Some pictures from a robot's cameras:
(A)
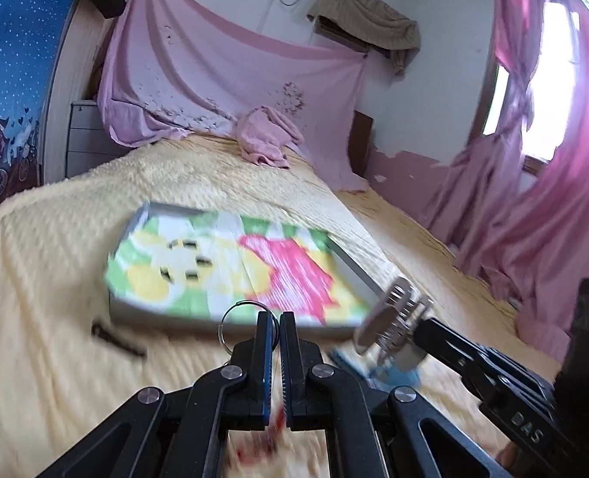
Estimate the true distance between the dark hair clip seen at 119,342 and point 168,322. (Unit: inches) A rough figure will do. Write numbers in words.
two inches
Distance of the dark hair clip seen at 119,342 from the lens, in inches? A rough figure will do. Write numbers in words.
seven inches
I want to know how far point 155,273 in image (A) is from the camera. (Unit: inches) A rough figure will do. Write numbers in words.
eleven inches
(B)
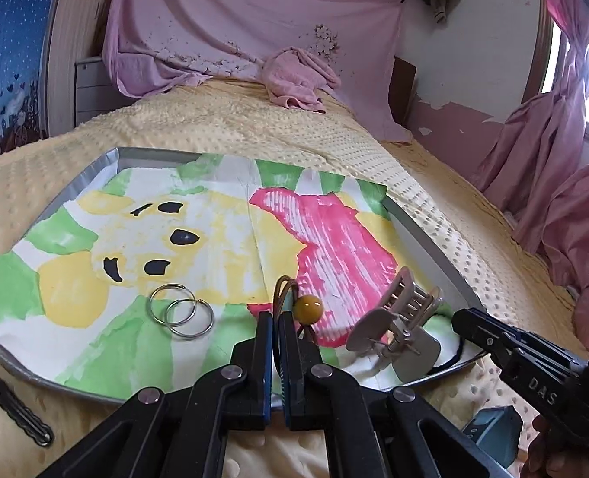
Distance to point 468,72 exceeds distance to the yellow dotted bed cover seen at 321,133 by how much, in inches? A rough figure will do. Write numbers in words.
thirteen inches
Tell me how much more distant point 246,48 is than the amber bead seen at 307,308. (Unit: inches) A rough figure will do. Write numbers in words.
thirty-six inches
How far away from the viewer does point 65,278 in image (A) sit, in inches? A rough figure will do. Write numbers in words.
eight inches
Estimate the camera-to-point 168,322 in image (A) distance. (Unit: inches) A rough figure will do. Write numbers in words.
eight inches
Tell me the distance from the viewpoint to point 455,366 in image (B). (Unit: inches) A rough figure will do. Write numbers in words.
five inches
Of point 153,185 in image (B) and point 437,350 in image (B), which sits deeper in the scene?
point 153,185 in image (B)
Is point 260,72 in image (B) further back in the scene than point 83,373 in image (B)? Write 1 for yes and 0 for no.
1
